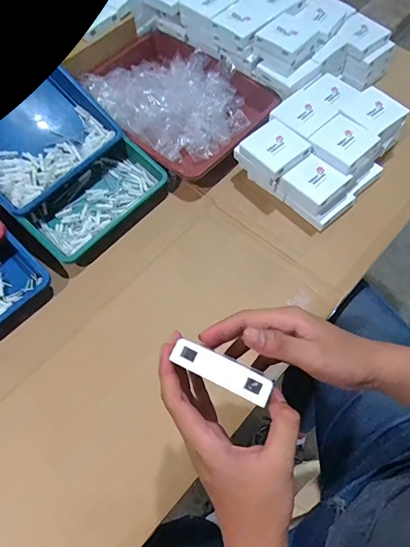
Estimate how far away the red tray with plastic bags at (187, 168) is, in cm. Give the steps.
Endpoints: (95, 68), (232, 160)
Real size ≈ 32.3 cm
Apparent size = √((232 − 95)² + (160 − 68)²) = 165 px
Focal length ≈ 380 px
Depth = focal length × real size ÷ apparent size = 380 × 32.3 ÷ 165 = 74.4 cm
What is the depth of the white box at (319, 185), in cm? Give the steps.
Endpoints: (292, 168), (338, 200)
Real size ≈ 9.3 cm
Apparent size = √((338 − 292)² + (200 − 168)²) = 56 px
Depth = focal length × real size ÷ apparent size = 380 × 9.3 ÷ 56 = 63.1 cm
